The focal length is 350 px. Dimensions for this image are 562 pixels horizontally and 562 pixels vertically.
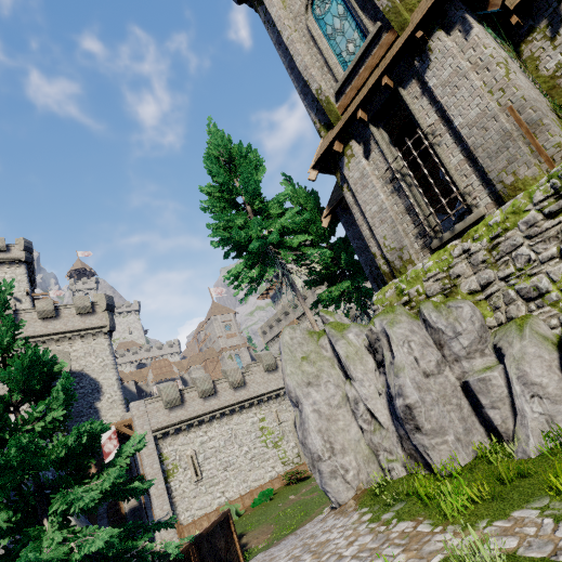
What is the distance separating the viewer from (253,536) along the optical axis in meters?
19.1

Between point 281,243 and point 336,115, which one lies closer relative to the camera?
point 336,115

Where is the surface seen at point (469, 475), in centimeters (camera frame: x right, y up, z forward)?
(379, -392, 648)

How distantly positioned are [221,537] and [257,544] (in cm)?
781

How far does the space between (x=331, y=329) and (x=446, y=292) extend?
13.8 feet

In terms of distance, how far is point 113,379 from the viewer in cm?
3374

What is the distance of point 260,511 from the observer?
24546 mm

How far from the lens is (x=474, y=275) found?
9127 millimetres

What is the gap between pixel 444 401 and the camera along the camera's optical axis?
7.86 metres

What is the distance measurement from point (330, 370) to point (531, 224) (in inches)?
289

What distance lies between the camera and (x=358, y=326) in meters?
12.0

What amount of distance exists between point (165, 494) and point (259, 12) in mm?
30547

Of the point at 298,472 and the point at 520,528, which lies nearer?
the point at 520,528

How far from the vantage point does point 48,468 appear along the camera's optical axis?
812cm

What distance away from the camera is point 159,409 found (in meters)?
28.2

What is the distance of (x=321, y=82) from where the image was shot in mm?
13707

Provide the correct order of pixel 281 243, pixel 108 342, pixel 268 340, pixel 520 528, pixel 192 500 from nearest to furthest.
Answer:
pixel 520 528 < pixel 281 243 < pixel 192 500 < pixel 108 342 < pixel 268 340

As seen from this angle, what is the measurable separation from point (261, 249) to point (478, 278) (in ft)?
31.4

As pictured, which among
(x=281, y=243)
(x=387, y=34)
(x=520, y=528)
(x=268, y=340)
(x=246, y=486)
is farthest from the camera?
(x=268, y=340)

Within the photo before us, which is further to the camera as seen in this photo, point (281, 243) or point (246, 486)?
point (246, 486)

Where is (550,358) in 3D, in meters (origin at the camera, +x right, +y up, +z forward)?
(5.52, -1.60, 6.68)

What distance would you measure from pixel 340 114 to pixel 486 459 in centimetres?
1195

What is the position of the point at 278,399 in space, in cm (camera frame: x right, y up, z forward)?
(-16, -1195, 3410)
